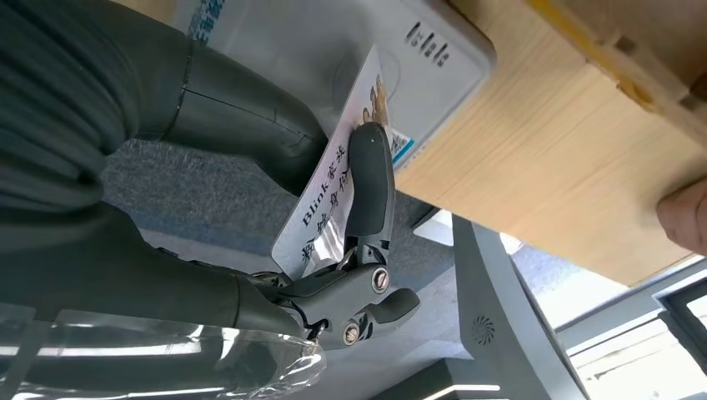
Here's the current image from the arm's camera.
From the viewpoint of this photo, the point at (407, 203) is 1.36 m away.
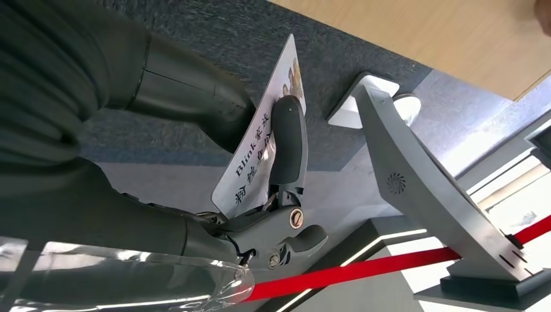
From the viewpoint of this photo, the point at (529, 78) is 0.38 m away.
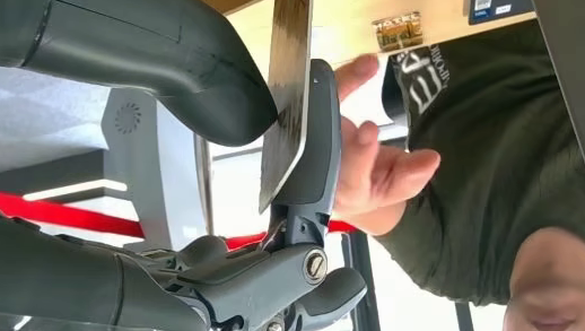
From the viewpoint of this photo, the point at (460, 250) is 0.73 m away.
